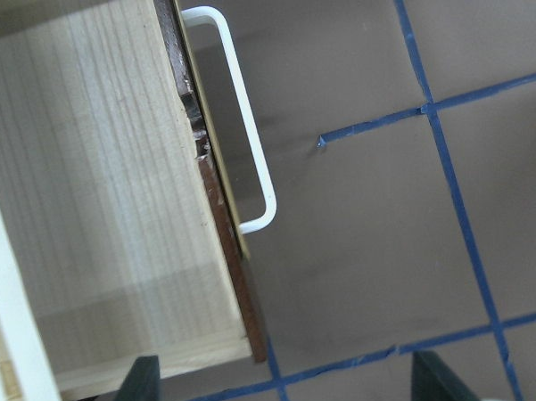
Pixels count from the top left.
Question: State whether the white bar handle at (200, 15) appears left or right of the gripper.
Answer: I'm going with left.

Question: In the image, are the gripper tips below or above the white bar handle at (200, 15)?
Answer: The gripper tips appear below the white bar handle at (200, 15) in the image.

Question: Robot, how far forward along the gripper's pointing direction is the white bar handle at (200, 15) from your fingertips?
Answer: 0.157 m along the approach axis.

